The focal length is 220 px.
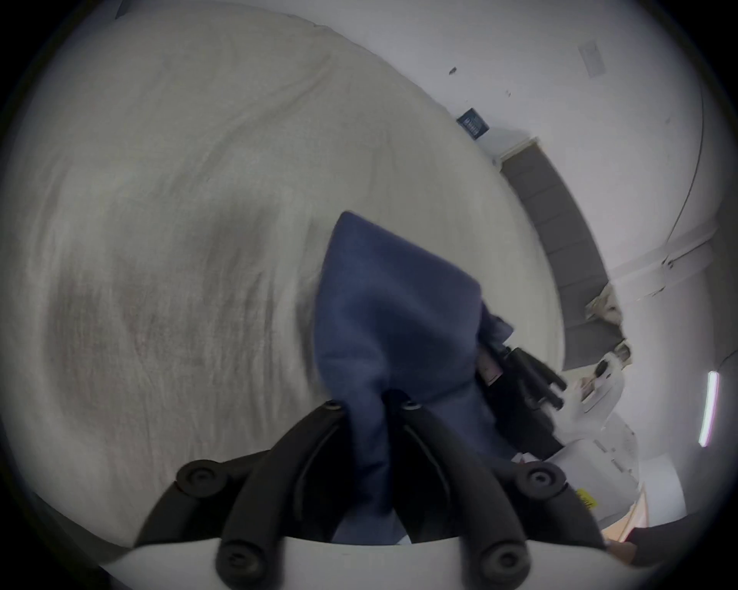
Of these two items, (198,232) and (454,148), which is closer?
(198,232)

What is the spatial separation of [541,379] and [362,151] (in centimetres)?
26.5

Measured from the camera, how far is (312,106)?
160 millimetres

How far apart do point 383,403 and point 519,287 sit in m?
0.472

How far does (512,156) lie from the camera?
895 millimetres

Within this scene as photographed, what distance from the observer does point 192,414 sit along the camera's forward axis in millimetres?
66

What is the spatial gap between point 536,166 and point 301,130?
4.054ft

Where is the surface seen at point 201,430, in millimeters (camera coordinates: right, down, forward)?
(-75, 60, 66)

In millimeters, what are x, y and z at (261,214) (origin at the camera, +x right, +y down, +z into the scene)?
(-62, -47, 111)

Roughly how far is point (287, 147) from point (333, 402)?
171mm

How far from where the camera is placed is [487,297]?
11.23 inches

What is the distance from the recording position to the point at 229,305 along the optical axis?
9.0cm

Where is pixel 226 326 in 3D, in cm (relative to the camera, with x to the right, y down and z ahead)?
(-6.6, 1.4, 8.8)

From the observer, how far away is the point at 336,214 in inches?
5.77

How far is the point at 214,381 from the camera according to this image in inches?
3.04

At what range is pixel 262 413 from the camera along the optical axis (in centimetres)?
8.7

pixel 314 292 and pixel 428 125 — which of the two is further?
pixel 428 125

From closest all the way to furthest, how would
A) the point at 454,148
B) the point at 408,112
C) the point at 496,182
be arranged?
the point at 408,112, the point at 454,148, the point at 496,182

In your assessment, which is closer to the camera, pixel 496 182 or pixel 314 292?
pixel 314 292

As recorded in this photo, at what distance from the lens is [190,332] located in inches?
2.99

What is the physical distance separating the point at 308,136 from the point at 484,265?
0.291m

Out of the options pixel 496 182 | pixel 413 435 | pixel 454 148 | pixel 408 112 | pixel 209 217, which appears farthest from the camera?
pixel 496 182
